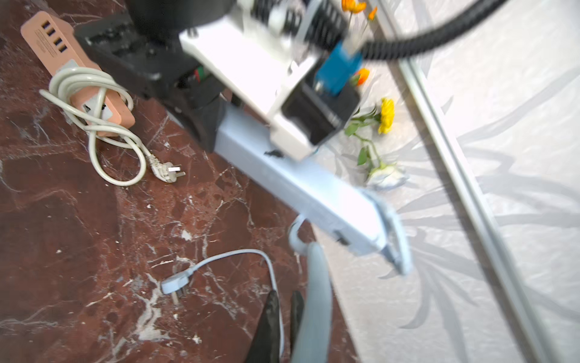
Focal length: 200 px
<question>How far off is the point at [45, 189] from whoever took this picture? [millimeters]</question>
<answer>roughly 273 mm</answer>
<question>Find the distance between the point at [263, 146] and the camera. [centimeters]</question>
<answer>roughly 16.5 cm</answer>
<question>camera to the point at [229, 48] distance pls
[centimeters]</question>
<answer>roughly 10.6 cm</answer>
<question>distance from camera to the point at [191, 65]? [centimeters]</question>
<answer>roughly 10.8 cm</answer>
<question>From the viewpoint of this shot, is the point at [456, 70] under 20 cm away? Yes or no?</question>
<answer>no</answer>
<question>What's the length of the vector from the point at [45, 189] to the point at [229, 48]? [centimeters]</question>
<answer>roughly 34.3 cm</answer>
